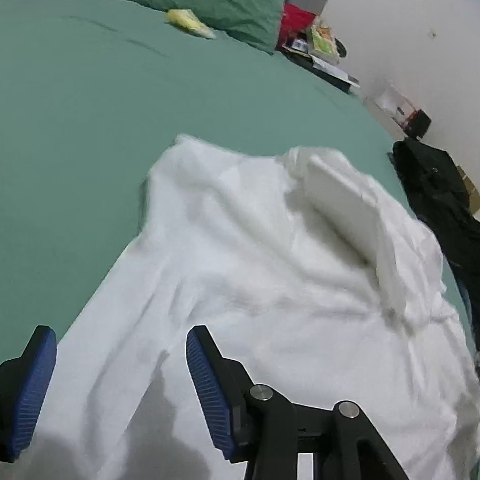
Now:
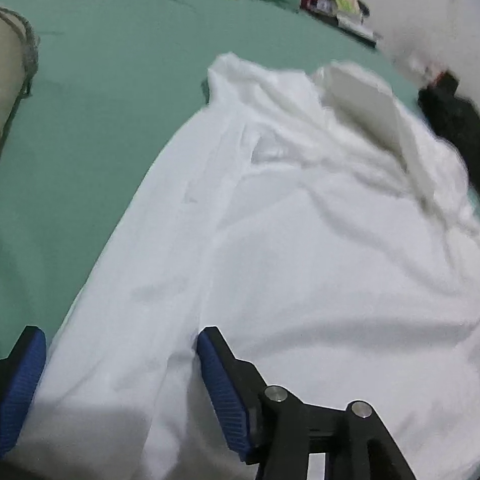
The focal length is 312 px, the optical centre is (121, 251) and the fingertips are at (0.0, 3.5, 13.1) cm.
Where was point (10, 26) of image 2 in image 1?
out of view
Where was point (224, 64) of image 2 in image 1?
[173, 158]
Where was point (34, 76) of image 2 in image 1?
out of view
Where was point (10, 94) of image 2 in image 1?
out of view
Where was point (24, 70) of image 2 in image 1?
out of view
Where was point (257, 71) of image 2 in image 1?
[215, 169]
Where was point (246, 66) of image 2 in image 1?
[202, 158]
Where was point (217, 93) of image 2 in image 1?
[158, 209]
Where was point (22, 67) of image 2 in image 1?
out of view
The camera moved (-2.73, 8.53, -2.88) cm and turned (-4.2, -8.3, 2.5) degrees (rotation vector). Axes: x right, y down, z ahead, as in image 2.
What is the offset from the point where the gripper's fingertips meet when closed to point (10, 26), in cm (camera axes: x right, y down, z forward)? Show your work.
Match in image 1: out of view, so can't triangulate
Estimated depth ≈ 14.9 cm
Right of the camera ≈ -6.9 cm
Down from the camera ≈ -14.1 cm
From the fingertips = (right, down, depth) − fingertips = (-6.9, -14.1, 14.9) − (0.0, 3.5, 13.1) = (-6.9, -17.6, 1.8) cm
Is that point where the fingertips would close? no
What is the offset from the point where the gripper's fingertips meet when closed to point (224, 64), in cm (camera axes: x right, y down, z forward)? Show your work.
Match in image 1: (173, 158)
Lens distortion: too large to triangulate
Estimated depth ≈ 23.8 cm
Right of the camera ≈ 9.5 cm
Down from the camera ≈ -17.2 cm
From the fingertips = (right, down, depth) − fingertips = (9.5, -17.2, 23.8) − (0.0, 3.5, 13.1) = (9.5, -20.7, 10.7) cm
Is that point where the fingertips would close? no
